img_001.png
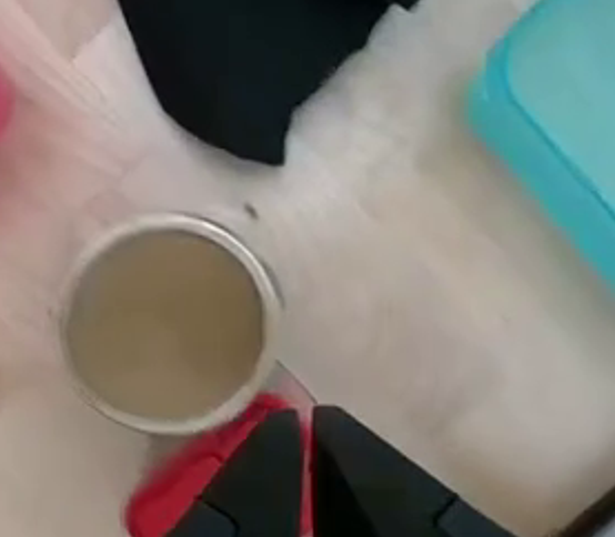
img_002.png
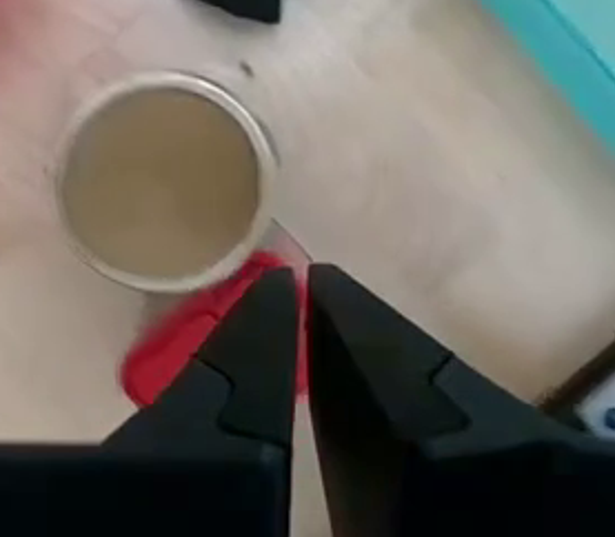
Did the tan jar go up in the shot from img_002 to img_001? No.
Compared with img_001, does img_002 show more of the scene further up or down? Down.
